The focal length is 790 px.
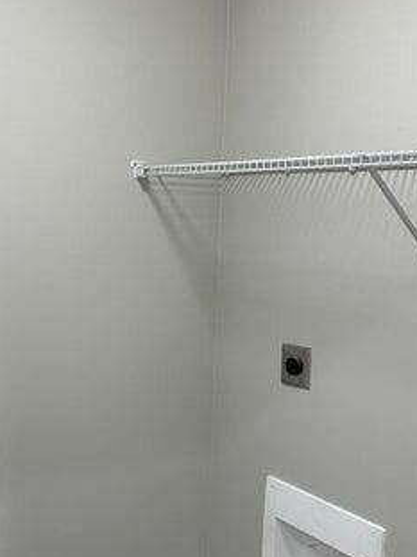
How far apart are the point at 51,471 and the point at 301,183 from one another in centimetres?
105

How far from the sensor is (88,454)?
224 centimetres

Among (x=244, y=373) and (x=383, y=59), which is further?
(x=244, y=373)

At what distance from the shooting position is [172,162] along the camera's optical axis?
2.32 meters

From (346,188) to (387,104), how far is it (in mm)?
219

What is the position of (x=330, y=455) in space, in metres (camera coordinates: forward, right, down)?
(2.07, 0.32, 0.47)

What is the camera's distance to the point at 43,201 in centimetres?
210

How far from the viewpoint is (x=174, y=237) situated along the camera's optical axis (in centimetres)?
235

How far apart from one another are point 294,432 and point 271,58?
103 cm

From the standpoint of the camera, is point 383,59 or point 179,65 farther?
point 179,65

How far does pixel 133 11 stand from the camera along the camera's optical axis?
2.22m

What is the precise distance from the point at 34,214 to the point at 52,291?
21 cm

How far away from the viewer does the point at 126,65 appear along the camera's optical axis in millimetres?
2215

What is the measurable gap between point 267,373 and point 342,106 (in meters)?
0.75

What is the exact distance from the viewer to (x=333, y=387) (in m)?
2.05

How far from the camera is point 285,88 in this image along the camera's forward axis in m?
2.21

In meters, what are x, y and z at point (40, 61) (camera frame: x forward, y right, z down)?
(2.07, -0.44, -0.56)

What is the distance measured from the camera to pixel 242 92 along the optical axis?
7.71 feet

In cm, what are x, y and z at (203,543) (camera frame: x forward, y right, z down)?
(251, -2, 86)

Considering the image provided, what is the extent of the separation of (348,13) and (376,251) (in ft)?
1.93

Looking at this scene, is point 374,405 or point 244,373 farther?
point 244,373
